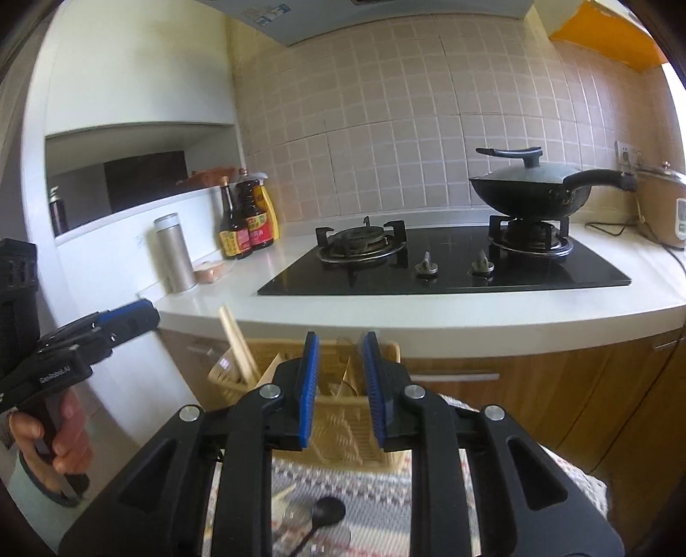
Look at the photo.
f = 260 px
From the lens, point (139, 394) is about 492 millimetres away.
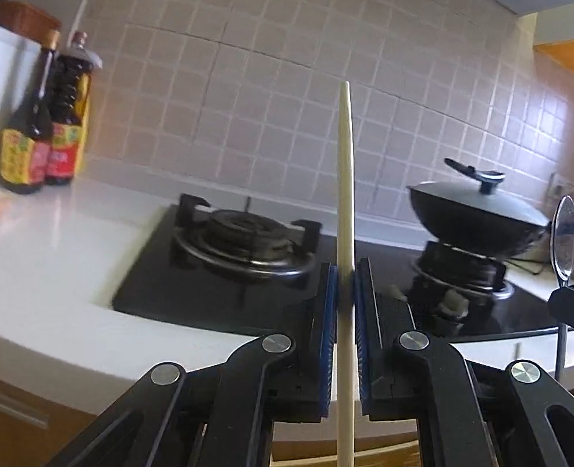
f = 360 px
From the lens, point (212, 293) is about 391 millimetres away.
